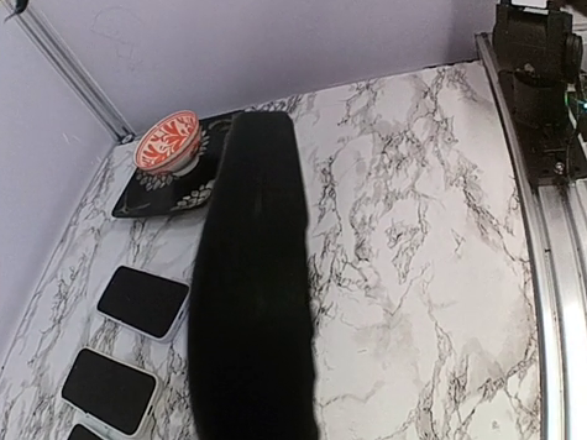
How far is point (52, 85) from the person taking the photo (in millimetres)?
698

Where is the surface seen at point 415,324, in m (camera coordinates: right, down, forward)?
(0.105, 0.088, 0.340)

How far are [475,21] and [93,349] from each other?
70.5 cm

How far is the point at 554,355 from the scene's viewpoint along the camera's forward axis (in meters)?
0.273

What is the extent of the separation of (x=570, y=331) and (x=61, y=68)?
903 millimetres

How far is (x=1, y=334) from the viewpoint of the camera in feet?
1.814

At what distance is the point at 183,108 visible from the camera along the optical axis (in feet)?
2.601

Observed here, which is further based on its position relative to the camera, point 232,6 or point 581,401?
point 232,6

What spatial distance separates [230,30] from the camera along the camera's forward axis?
637 mm

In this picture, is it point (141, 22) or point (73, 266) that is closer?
point (73, 266)

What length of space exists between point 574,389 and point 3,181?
0.812m

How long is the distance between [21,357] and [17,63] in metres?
0.526

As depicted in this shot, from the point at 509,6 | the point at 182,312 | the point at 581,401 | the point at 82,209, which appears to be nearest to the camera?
the point at 581,401

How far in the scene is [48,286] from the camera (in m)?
0.595

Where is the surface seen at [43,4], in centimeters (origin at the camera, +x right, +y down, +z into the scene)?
(-46.3, -41.6, 61.9)

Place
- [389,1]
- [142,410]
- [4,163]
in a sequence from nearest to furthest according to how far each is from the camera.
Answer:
1. [142,410]
2. [389,1]
3. [4,163]

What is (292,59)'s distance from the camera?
66.6 centimetres

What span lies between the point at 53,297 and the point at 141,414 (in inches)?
12.11

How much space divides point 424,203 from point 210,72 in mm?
482

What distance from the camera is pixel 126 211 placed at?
1.917ft

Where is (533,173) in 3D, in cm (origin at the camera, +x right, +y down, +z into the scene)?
(24.2, -4.8, 37.4)

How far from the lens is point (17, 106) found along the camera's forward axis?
62.6 centimetres

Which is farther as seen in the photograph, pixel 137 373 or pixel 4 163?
pixel 4 163
